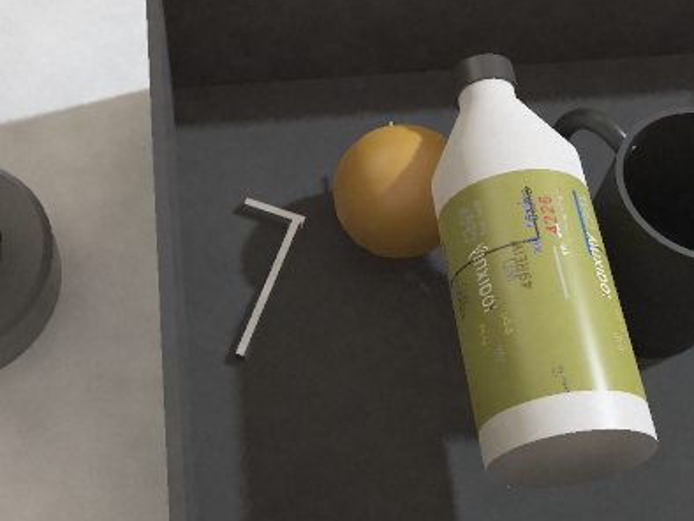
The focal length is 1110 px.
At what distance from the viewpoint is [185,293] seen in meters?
0.55

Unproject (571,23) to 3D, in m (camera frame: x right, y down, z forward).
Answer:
(0.121, -0.128, 0.601)

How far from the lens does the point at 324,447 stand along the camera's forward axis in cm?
51.6

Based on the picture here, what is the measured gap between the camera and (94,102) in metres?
0.60

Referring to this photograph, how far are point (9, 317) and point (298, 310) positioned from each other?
138mm

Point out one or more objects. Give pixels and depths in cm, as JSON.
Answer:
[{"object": "hex key", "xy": [272, 273], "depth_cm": 54.9}, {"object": "bottle", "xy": [534, 294], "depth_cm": 43.4}]

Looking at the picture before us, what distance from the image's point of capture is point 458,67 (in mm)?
517

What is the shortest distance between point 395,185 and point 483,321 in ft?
0.31

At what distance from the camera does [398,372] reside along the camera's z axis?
536mm

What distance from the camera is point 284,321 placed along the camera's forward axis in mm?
544

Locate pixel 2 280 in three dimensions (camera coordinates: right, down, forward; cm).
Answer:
(-16.0, 1.0, 50.9)

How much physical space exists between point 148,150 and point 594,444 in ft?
0.95

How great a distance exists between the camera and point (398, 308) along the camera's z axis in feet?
1.81

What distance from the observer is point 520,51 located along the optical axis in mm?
617
